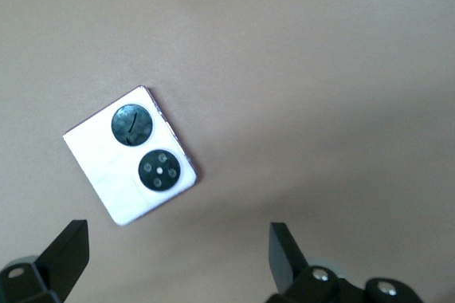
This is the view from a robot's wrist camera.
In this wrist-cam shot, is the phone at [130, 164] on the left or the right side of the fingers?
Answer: left
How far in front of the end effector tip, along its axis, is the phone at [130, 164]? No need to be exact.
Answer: 7 centimeters ahead.
